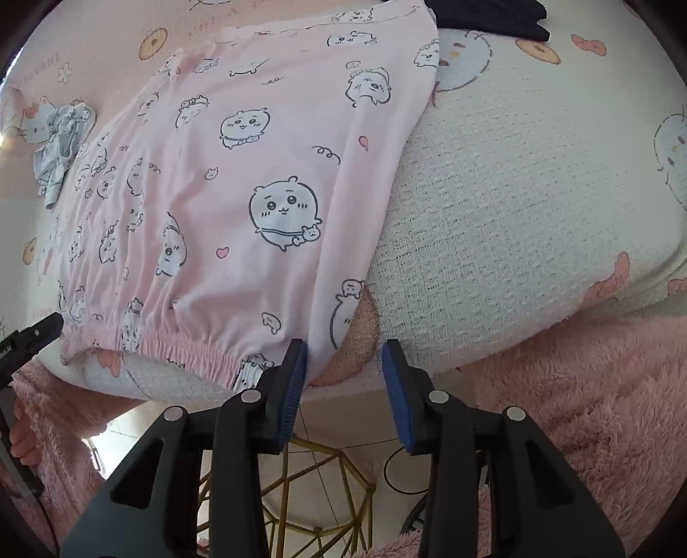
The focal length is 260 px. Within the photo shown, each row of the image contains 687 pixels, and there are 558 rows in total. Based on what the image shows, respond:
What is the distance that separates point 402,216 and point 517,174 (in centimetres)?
7.7

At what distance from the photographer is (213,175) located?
0.148 m

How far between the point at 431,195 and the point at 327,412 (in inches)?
26.59

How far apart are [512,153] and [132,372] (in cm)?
29.3

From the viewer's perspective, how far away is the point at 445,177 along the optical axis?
0.404ft

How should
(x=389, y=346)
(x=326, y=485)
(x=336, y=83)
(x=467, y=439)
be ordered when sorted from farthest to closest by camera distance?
(x=326, y=485)
(x=336, y=83)
(x=389, y=346)
(x=467, y=439)

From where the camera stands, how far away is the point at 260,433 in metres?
0.065

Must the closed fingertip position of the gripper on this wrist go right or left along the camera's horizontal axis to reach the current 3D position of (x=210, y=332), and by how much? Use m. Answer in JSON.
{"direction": "left", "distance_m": 0.073}

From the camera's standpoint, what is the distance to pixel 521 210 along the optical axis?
0.378 ft

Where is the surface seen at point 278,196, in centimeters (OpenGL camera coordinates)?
(-3.4, 4.5, -13.4)

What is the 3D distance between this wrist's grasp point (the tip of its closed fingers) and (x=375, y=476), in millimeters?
715

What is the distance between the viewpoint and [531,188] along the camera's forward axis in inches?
4.55

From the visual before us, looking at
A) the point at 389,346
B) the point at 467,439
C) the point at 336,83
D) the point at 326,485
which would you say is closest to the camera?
the point at 467,439

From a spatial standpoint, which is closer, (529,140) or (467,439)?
(467,439)

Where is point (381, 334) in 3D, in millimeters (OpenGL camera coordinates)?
(18, -24, -118)

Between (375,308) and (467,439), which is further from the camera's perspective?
(375,308)

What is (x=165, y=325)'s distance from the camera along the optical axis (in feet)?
0.436

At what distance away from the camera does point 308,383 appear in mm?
120

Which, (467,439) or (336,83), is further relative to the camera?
(336,83)

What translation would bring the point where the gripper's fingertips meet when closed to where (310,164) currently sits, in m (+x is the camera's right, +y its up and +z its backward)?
(-0.018, 0.100, -0.005)

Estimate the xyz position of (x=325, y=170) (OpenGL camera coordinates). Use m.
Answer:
(-0.009, 0.059, -0.132)

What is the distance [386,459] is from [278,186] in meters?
0.741

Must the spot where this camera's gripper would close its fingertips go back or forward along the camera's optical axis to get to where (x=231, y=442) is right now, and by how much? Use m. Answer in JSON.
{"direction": "back", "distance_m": 0.073}

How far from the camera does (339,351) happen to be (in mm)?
120

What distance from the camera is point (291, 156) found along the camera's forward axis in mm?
138

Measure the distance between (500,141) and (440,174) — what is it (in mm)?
52

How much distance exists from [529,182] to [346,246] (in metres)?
0.113
